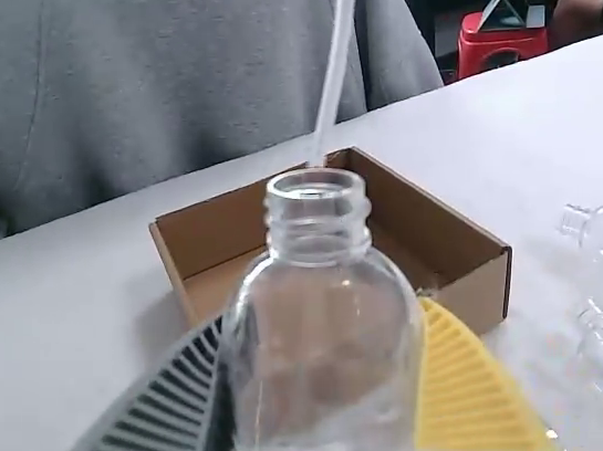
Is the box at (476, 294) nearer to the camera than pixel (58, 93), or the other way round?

the box at (476, 294)

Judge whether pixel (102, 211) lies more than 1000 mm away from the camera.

no

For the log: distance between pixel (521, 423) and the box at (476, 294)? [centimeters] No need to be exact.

17 cm

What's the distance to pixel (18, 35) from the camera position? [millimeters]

368 mm

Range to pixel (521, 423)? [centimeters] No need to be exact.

8 cm

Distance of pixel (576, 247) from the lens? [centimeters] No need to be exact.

31 cm

